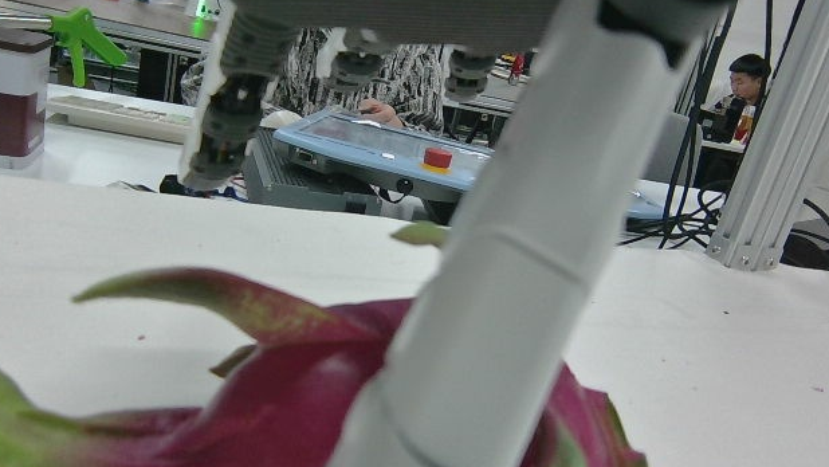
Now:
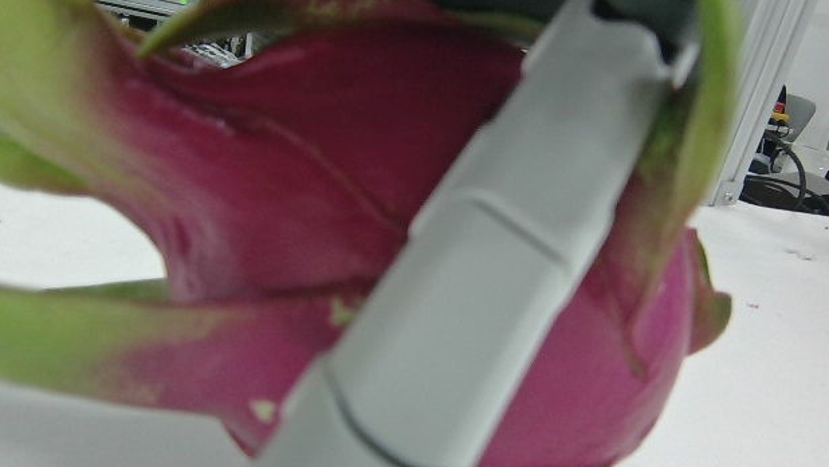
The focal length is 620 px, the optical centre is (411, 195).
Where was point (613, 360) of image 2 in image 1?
out of view
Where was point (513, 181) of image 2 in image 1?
out of view
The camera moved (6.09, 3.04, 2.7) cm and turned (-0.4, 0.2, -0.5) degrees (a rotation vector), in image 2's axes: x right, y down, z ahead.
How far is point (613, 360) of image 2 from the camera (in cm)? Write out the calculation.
In image 1: out of view, so can't triangulate
Estimated depth ≈ 9.4 cm
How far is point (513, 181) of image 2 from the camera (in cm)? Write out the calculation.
In image 1: out of view, so can't triangulate
Estimated depth ≈ 6.8 cm
